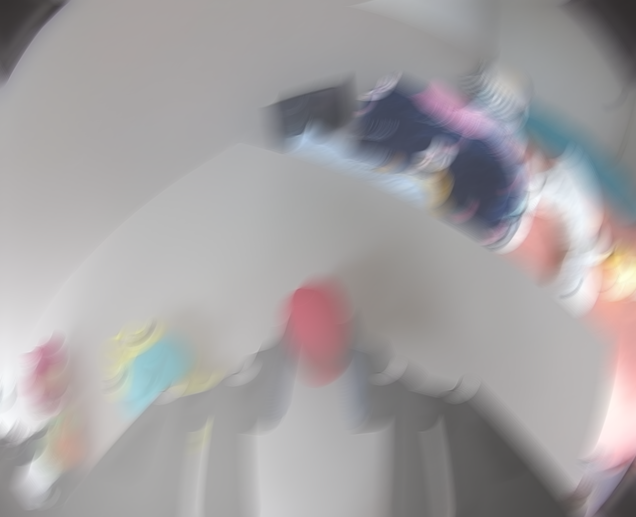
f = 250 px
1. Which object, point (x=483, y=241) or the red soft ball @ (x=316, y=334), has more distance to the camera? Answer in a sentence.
Of the pair point (x=483, y=241) and the red soft ball @ (x=316, y=334), the one farther out is point (x=483, y=241).
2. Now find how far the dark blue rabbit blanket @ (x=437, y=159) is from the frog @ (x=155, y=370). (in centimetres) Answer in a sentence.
The straight-line distance between the frog @ (x=155, y=370) and the dark blue rabbit blanket @ (x=437, y=159) is 37.5 centimetres.
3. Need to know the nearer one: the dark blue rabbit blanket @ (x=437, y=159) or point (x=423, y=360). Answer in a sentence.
Of point (x=423, y=360) and the dark blue rabbit blanket @ (x=437, y=159), the one nearer the lens is point (x=423, y=360).
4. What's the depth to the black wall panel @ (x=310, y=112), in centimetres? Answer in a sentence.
In this image, the depth of the black wall panel @ (x=310, y=112) is roughly 33.5 centimetres.
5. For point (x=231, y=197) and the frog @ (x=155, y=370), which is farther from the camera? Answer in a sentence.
In this photo, of point (x=231, y=197) and the frog @ (x=155, y=370), the more distant one is point (x=231, y=197).
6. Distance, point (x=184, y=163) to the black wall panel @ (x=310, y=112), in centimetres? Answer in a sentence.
The actual distance between point (x=184, y=163) and the black wall panel @ (x=310, y=112) is close to 21.3 centimetres.
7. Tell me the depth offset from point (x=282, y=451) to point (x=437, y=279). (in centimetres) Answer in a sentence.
In this image, point (x=437, y=279) is behind point (x=282, y=451) by roughly 4.8 centimetres.
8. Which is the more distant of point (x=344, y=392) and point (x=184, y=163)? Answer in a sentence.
Between point (x=184, y=163) and point (x=344, y=392), the one that lies farther from the camera is point (x=184, y=163).
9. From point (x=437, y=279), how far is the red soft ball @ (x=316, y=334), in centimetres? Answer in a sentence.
The actual distance between point (x=437, y=279) and the red soft ball @ (x=316, y=334) is close to 9.0 centimetres.
